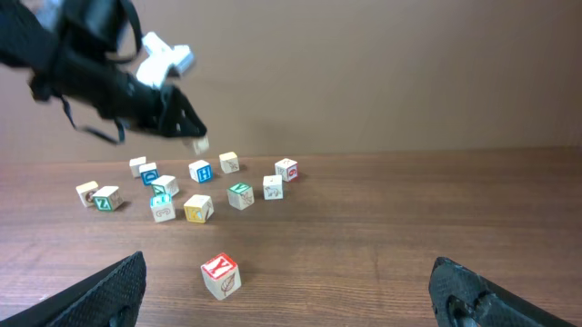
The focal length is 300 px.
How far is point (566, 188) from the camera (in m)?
0.454
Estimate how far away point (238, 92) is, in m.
0.604
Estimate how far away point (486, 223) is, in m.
0.393
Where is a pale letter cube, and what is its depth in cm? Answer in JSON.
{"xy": [221, 275], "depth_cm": 30.5}
